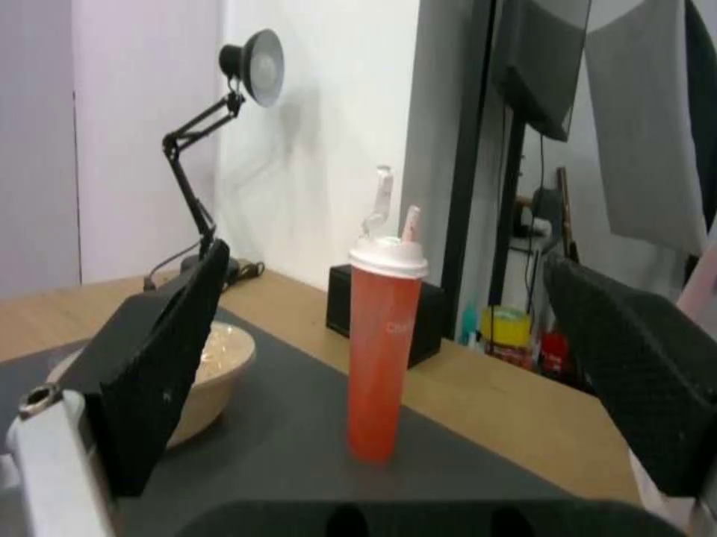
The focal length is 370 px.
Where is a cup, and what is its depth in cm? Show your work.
Position in the image: (385, 336)
Opposite edges: (349, 334), (412, 334)
Apparent size = 412 - 349 = 63 px
True size ~ 6.9 cm
Depth = focal length * true size / apparent size = 370 * 6.9 / 63 = 40.5 cm
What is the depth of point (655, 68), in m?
1.155
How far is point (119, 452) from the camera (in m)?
0.071
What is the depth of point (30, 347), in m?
0.554
